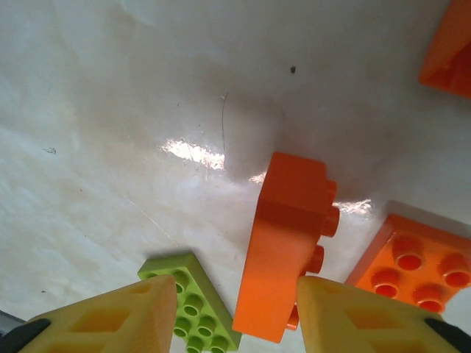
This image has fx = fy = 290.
Sweeping the gripper from the image's left edge toward its right edge, which object does it meet first, the flat orange brick located at (416, 268) or the green brick located at (193, 301)? The green brick
Suppose a gust pushed the green brick located at (193, 301) leftward in the camera's view. Would that bring it nearer to the flat orange brick located at (416, 268) side to side? No
